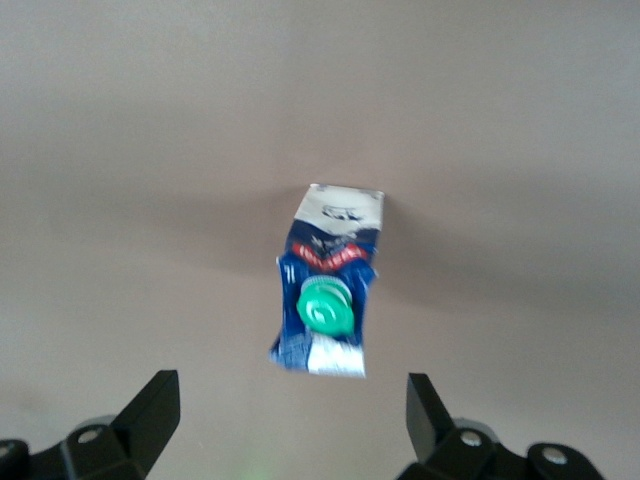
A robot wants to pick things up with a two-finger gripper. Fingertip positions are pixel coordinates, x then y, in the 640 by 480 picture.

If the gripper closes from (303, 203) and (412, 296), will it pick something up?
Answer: No

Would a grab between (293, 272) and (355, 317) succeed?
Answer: No

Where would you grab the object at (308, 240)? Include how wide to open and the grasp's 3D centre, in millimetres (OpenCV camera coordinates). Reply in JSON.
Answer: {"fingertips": [[270, 297], [382, 306]], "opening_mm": 74, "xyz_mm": [2, 40, 253]}

